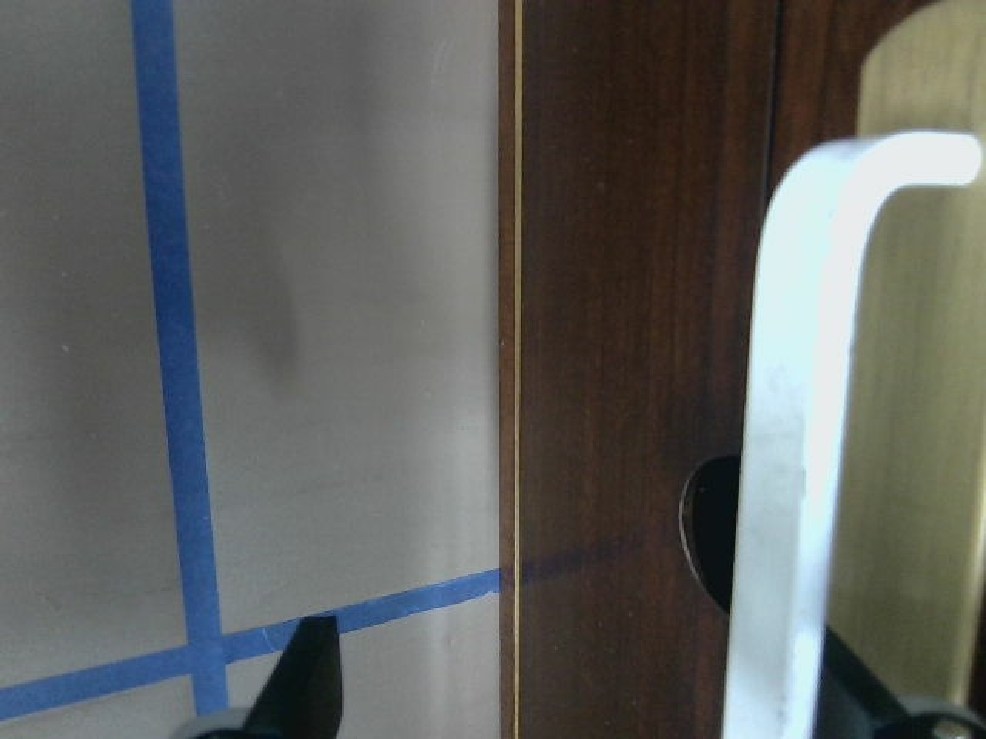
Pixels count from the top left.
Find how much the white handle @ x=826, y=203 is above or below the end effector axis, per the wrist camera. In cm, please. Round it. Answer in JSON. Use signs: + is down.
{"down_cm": -9}

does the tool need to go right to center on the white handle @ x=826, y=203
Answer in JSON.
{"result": true}

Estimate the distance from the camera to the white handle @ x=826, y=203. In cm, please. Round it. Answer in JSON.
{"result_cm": 10}

